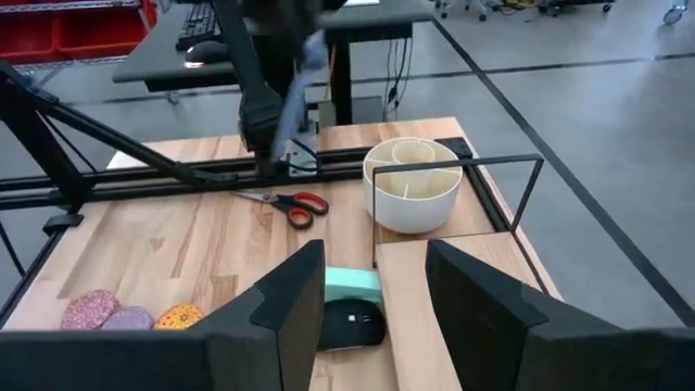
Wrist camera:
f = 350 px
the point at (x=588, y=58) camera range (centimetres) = 307
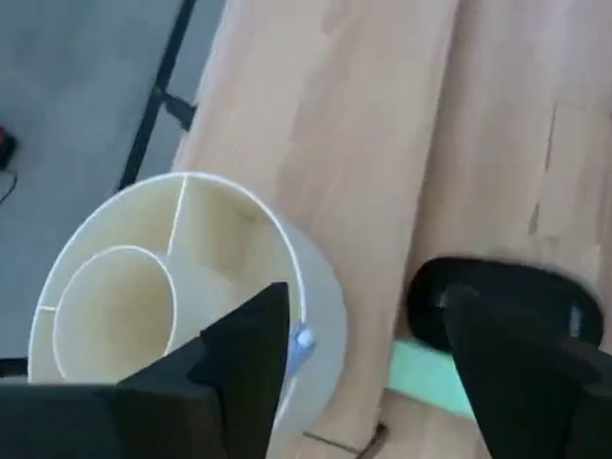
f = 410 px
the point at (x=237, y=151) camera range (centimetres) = 35
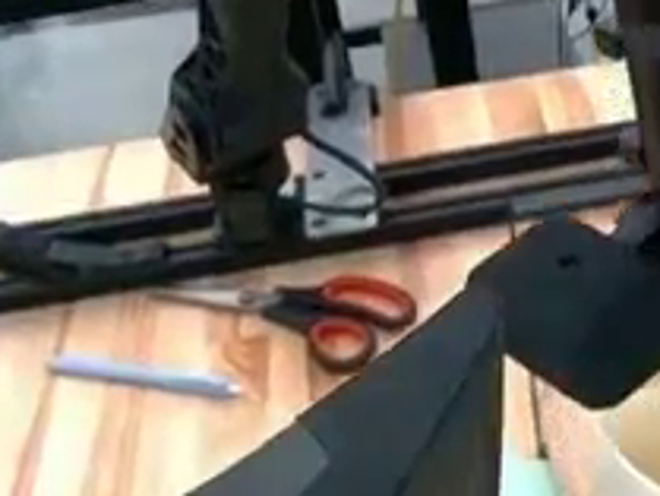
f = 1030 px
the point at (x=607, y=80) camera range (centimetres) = 86
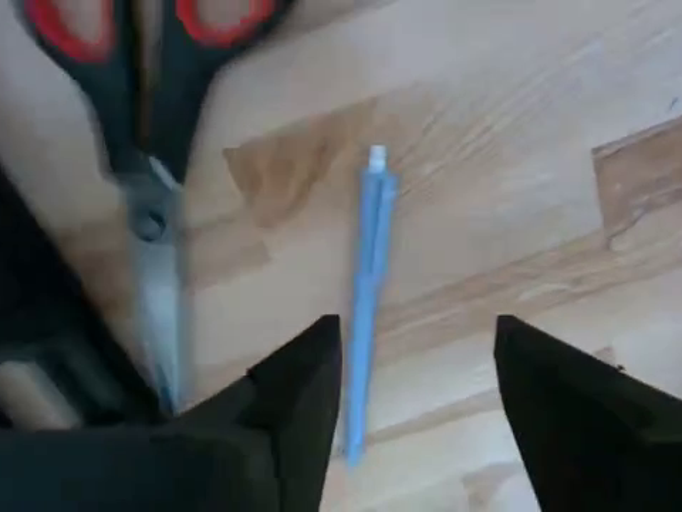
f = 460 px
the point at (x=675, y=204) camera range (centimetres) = 18
